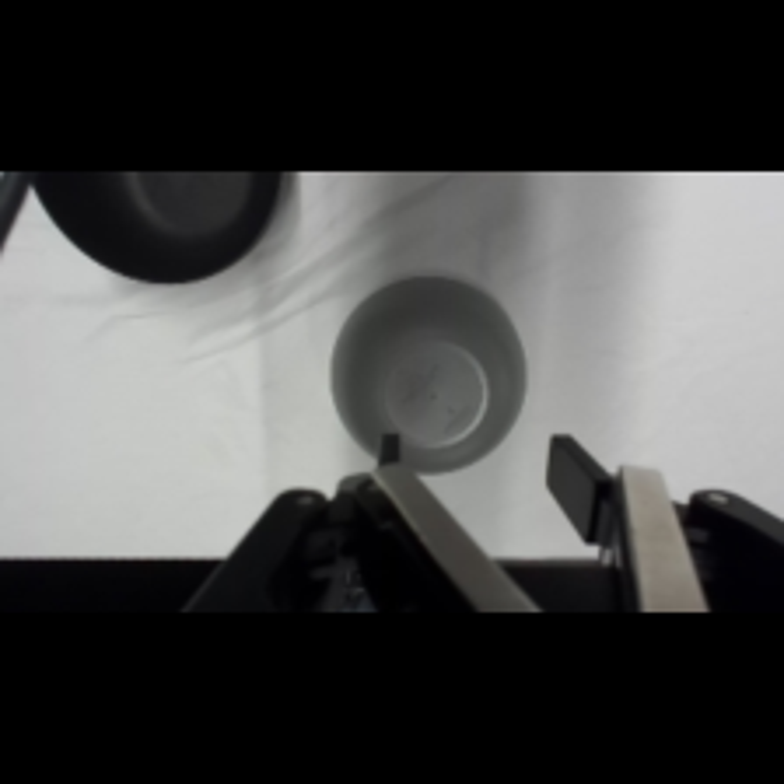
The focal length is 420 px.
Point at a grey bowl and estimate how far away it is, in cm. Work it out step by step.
Position in the image: (435, 362)
Endpoints: (428, 278), (428, 470)
Size in the image = 470 - 278 = 192 px
Physical size ≈ 16.3 cm
Distance from the camera = focal length × physical size / size in the image = 420 × 16.3 / 192 = 35.7 cm
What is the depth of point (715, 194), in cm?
34.9
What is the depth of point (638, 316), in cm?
37.2
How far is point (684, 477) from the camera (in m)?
0.410
